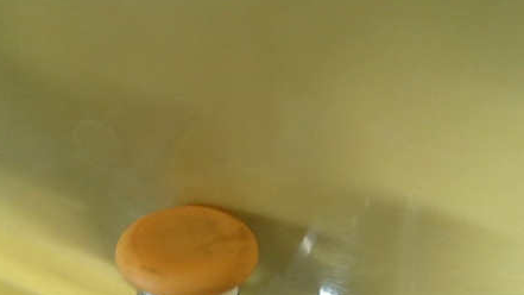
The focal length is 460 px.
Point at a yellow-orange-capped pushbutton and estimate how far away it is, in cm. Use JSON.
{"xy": [187, 253], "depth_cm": 12.4}
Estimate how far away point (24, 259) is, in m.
0.194
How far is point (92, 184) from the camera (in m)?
0.150
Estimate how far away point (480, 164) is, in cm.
10.6
